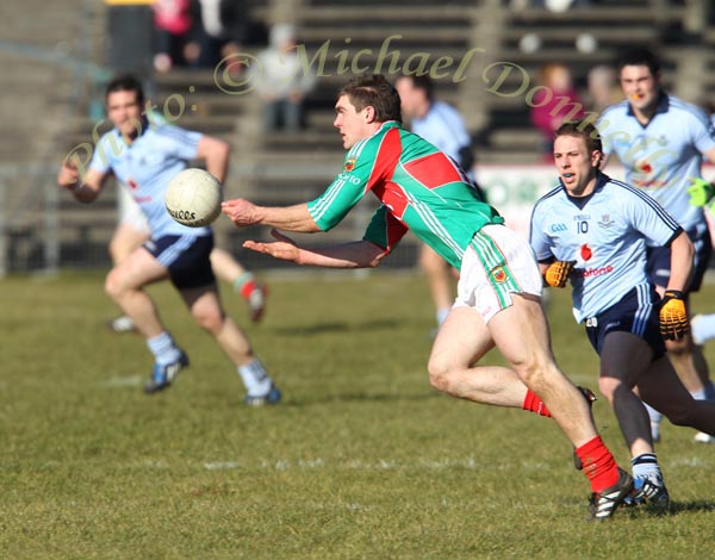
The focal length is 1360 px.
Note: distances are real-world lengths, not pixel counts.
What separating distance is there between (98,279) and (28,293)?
5.20ft

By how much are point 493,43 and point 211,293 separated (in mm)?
16751

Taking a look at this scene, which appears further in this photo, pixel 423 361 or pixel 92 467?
pixel 423 361

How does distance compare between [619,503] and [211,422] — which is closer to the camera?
[619,503]

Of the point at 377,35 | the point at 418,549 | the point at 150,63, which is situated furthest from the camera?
the point at 377,35

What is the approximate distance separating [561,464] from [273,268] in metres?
12.3

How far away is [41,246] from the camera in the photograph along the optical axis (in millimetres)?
20047

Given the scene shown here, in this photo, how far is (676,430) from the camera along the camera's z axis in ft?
29.1

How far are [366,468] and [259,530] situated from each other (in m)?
1.61

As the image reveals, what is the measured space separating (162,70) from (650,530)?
1944 cm

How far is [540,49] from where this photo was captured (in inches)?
1008

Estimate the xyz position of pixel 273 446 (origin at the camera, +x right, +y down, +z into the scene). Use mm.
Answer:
(-518, 1024, 8391)

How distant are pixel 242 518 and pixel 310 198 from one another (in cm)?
1364

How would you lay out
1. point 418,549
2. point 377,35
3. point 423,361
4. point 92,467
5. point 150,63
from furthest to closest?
point 377,35, point 150,63, point 423,361, point 92,467, point 418,549

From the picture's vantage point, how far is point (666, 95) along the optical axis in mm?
8547

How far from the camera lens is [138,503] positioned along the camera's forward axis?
22.3 feet

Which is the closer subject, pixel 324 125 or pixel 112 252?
pixel 112 252

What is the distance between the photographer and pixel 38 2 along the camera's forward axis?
2761 cm

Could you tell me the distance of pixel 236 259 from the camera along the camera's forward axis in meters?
19.7

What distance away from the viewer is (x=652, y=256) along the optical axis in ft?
26.8

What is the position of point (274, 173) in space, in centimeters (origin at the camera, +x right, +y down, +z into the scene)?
(-120, -154, 1967)

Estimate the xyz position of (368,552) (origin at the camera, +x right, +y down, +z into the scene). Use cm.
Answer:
(5, 115, 575)

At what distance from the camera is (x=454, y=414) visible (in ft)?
31.2
